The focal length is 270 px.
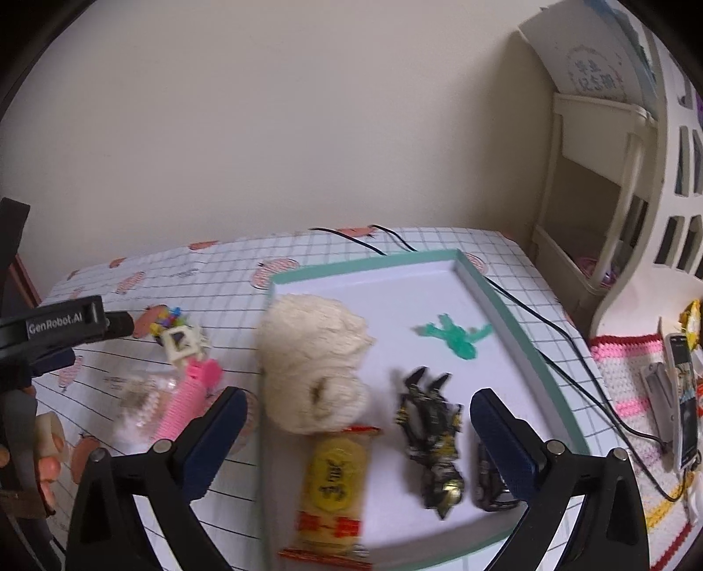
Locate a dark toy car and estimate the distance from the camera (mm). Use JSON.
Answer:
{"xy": [490, 486], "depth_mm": 132}

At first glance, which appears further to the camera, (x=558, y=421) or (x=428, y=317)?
(x=428, y=317)

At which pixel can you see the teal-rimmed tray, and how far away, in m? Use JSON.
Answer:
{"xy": [520, 336], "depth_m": 0.213}

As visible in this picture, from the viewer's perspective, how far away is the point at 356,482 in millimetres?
137

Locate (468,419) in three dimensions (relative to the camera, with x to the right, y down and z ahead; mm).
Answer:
(88, 85, 187)

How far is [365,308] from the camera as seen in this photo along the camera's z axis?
28.3 centimetres

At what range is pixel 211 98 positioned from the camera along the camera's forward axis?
0.299 m

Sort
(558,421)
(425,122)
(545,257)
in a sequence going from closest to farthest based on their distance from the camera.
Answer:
(558,421), (425,122), (545,257)

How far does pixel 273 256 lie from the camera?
38.7 centimetres

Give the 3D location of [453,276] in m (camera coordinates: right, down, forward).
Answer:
(0.120, -0.042, 0.316)

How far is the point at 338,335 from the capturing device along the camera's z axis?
0.678 feet

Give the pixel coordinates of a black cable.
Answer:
[585,395]

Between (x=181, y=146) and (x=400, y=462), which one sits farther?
(x=181, y=146)

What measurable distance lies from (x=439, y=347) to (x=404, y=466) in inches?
4.51

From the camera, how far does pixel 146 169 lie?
0.367m

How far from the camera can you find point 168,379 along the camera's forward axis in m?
0.207

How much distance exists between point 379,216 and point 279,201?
18.2 centimetres

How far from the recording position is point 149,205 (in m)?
0.420

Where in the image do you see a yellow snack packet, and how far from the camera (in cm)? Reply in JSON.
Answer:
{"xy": [333, 486], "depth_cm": 13.5}

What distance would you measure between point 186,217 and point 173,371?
36.8 cm

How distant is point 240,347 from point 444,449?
0.212 metres
